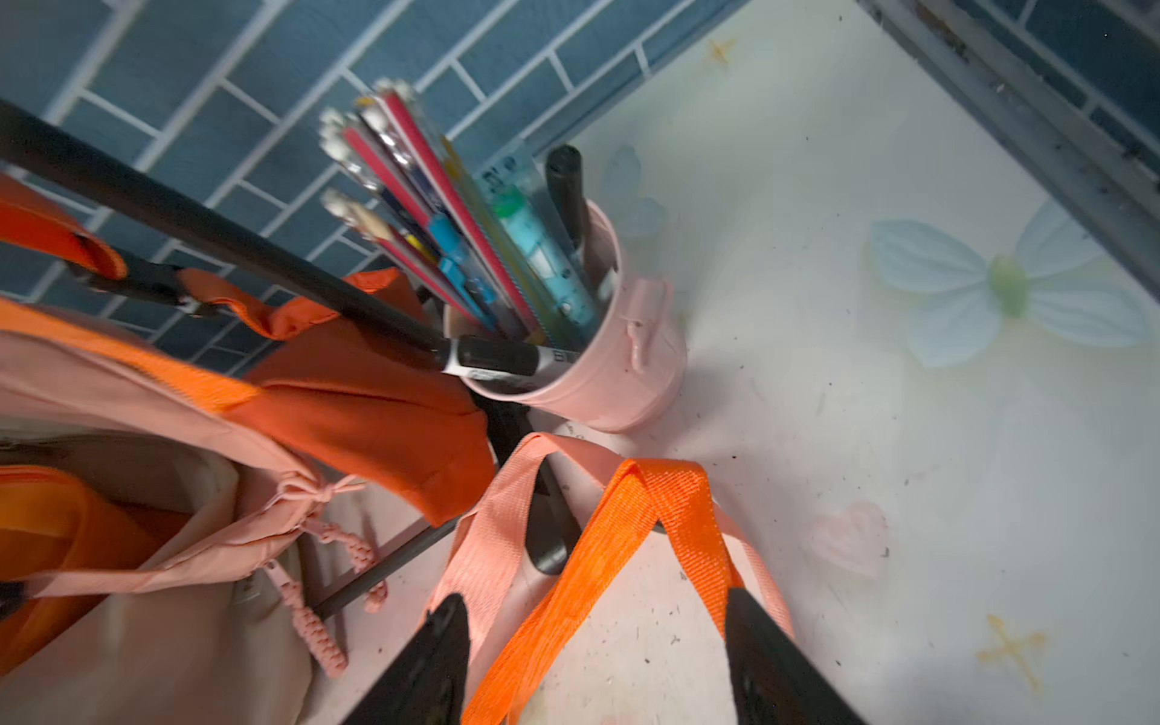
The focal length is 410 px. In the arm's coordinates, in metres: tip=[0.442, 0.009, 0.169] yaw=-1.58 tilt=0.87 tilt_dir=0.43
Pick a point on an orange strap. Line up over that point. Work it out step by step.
Orange strap: pixel (603, 551)
Going straight down, the gripper lands at: (681, 567)
Error right in the picture ≈ -0.040 m
Error up in the picture ≈ 0.003 m
Picture right, in the arm's axes = (cos(yaw), sin(yaw)) = (cos(-1.58), sin(-1.58)) = (-0.009, -1.000)
Picture up, in the arm's axes = (-sin(yaw), cos(yaw)) = (1.000, -0.009)
Move = error right × picture right + error up × picture up = -0.040 × (-0.009, -1.000) + 0.003 × (1.000, -0.009) = (0.003, 0.040) m
Goal = tip + move = (0.442, 0.009) + (0.003, 0.040) = (0.445, 0.049) m
Distance to move = √(0.003² + 0.040²) = 0.040 m
Already lined up (within 0.02 m)? 0.040 ≥ 0.02, so no
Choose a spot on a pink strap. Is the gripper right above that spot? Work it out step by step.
Pink strap: pixel (496, 533)
Going straight down, the gripper lands at: (681, 567)
Error right in the picture ≈ -0.109 m
Error up in the picture ≈ 0.008 m
Picture right, in the arm's axes = (cos(yaw), sin(yaw)) = (cos(-1.58), sin(-1.58)) = (-0.009, -1.000)
Picture up, in the arm's axes = (-sin(yaw), cos(yaw)) = (1.000, -0.009)
Move = error right × picture right + error up × picture up = -0.109 × (-0.009, -1.000) + 0.008 × (1.000, -0.009) = (0.009, 0.109) m
Goal = tip + move = (0.442, 0.009) + (0.009, 0.109) = (0.451, 0.118) m
Distance to move = √(0.009² + 0.109²) = 0.109 m
Lined up (within 0.02 m)? 0.109 ≥ 0.02, so no
